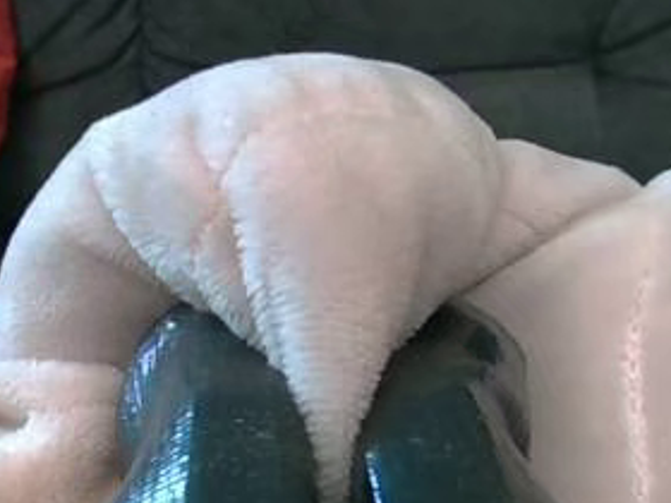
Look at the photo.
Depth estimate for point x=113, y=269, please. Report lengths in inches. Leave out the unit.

3.9

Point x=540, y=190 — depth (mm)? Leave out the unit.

117

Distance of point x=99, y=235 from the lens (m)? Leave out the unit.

0.098

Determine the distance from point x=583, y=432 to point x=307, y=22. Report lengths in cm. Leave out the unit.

70.0

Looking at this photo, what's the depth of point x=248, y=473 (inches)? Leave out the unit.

2.4

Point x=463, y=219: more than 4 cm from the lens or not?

Yes.

